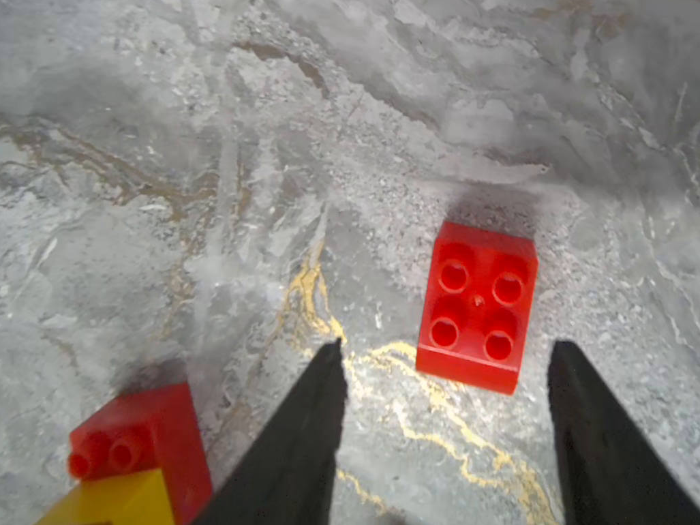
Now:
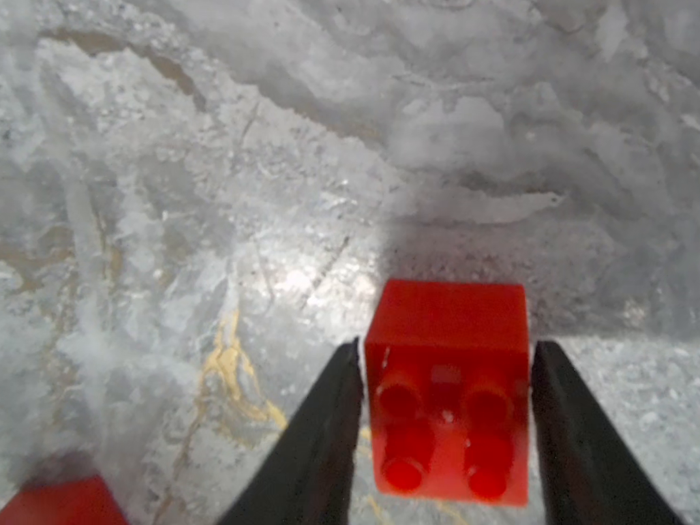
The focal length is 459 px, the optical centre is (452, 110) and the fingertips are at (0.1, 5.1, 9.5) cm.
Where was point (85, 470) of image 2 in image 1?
[176, 377]
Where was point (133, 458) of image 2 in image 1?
[217, 366]
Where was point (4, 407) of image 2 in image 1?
[127, 317]
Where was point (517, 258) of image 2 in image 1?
[518, 209]
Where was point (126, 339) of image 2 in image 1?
[237, 261]
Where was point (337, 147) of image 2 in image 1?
[408, 127]
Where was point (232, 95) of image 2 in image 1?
[347, 90]
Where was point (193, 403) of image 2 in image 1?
[275, 317]
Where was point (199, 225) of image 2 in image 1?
[308, 176]
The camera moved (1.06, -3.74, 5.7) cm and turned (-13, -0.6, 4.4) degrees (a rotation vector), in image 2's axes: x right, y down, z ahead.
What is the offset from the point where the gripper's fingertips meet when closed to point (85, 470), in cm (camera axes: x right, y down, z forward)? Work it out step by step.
Match in image 1: (176, 377)
Lens distortion: small
Without the rotation = (176, 377) rotated by (13, 0.6, -4.4) degrees = (225, 268)
Disparity in y = 268 - 470 = -202 px
Pixels from centre = 268 - 110 = 158 px
Depth = (focal length * move down - pixels from centre * move ahead) / disparity = (459 * (-3.74) - 158 * 5.7) / (-202) = (-1716.66 - 900.6) / (-202) = -2617.26 / (-202) = 13.0 cm
Right of the camera: about -10.4 cm
Down from the camera: about 9.6 cm
From the fingertips = (right, down, depth) - fingertips = (-10.4, 9.6, 13.0) - (0.1, 5.1, 9.5) = (-10.5, 4.5, 3.5) cm
Between the fingers? no
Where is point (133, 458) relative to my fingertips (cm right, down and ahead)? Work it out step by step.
Match in image 1: (217, 366)
Lens distortion: small
Without the rotation = (217, 366) rotated by (13, 0.6, -4.4) degrees = (259, 257)
Disparity in y = 257 - 458 = -201 px
Pixels from centre = 257 - 110 = 147 px
Depth = (focal length * move down - pixels from centre * move ahead) / disparity = (459 * (-3.74) - 147 * 5.7) / (-201) = (-1716.66 - 837.9) / (-201) = -2554.56 / (-201) = 12.7 cm
Right of the camera: about -8.8 cm
Down from the camera: about 9.0 cm
From the fingertips = (right, down, depth) - fingertips = (-8.8, 9.0, 12.7) - (0.1, 5.1, 9.5) = (-8.9, 3.9, 3.2) cm
Between the fingers? no
